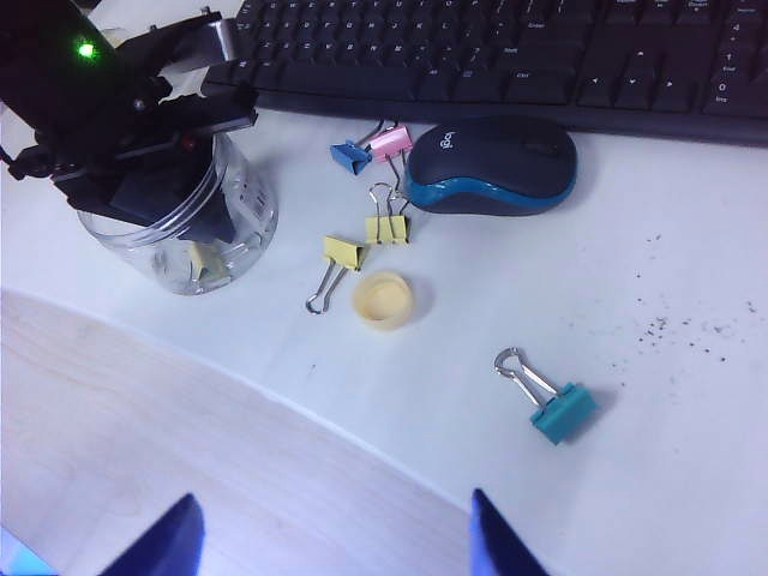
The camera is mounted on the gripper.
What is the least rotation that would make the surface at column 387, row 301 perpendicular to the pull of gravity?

9 deg

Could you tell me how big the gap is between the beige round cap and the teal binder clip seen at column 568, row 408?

6.0 centimeters

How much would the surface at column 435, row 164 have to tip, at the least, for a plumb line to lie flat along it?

64 deg

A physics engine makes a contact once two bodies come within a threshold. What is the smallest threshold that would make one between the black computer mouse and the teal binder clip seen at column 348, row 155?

5.0 centimeters

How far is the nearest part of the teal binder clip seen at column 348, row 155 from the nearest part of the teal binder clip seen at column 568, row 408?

17.0 centimeters

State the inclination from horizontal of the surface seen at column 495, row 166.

23 deg

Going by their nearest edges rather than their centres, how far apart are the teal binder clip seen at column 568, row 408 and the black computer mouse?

8.3 centimeters

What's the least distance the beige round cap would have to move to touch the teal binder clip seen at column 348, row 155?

8.7 centimeters

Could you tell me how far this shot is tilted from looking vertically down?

35 deg

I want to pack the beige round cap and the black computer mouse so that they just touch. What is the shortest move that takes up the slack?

4.1 centimeters

